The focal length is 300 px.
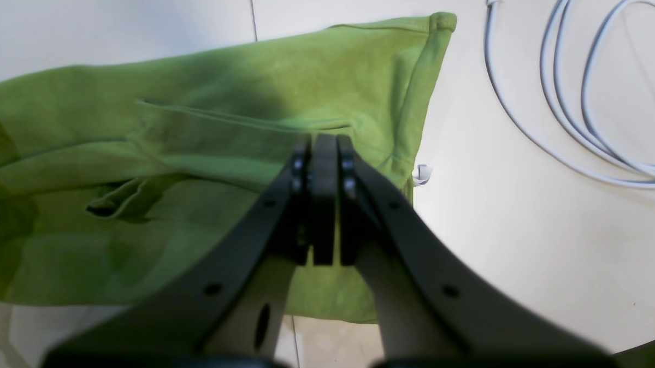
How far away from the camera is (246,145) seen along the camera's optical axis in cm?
17.3

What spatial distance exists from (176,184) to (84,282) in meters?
0.080

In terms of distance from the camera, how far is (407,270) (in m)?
0.063

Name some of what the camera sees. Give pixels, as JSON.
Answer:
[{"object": "white cable", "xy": [570, 123]}]

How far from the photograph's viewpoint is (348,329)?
21.5 cm

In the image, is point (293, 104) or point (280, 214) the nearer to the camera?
point (280, 214)

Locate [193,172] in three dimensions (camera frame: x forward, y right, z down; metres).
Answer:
(0.171, -0.077, -0.007)

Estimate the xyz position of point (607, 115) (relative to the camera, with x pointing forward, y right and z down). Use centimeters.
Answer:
(20.6, 19.7, -4.8)

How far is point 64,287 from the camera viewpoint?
0.582 feet

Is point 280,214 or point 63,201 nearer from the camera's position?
point 280,214

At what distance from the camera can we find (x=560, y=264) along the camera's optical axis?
21.3 centimetres

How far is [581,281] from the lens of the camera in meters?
0.215

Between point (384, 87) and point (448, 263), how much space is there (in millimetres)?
140

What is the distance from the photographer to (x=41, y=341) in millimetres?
189

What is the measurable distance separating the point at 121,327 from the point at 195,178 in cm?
13.8

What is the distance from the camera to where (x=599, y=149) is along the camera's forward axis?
0.679ft

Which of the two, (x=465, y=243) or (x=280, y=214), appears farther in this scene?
(x=465, y=243)

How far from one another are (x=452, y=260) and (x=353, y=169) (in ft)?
0.141
